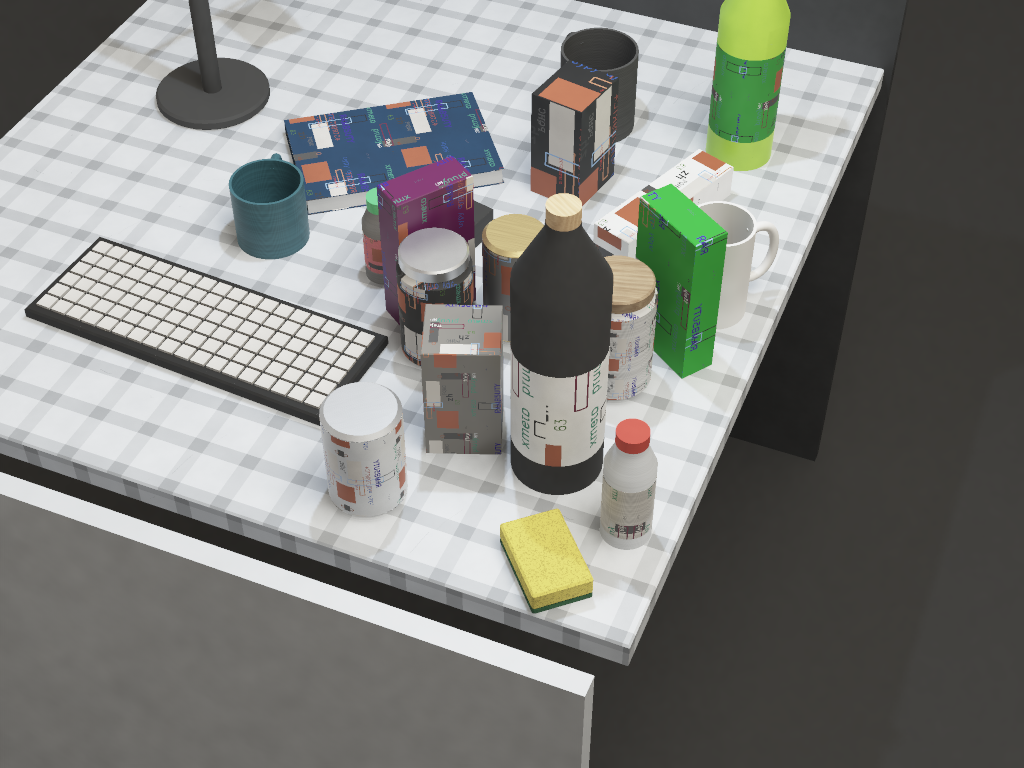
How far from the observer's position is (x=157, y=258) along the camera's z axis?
5.634 ft

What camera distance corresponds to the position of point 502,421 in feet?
5.108

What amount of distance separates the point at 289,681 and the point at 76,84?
0.939 m

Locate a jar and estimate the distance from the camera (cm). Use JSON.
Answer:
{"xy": [430, 280], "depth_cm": 153.1}

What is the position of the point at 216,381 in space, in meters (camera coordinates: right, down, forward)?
(-0.292, -0.002, 1.591)

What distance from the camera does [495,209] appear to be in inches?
70.73

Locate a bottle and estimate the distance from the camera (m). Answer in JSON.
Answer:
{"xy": [559, 354], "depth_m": 1.371}

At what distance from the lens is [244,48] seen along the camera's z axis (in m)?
2.021

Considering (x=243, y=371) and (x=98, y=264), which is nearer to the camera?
(x=243, y=371)

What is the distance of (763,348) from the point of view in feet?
5.424

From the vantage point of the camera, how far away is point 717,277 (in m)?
1.534

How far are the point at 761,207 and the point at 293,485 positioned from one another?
0.635 metres

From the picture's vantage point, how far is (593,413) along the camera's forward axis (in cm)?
144.0

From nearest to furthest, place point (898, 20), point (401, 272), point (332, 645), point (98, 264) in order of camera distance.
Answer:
point (332, 645) < point (401, 272) < point (98, 264) < point (898, 20)

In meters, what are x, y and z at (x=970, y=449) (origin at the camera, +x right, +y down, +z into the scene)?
(0.717, 0.102, 2.515)

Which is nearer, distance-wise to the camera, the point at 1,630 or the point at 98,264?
the point at 1,630

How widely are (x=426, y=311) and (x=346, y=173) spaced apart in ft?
1.256

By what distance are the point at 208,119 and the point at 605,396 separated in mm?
703

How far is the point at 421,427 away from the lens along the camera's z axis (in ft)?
5.125
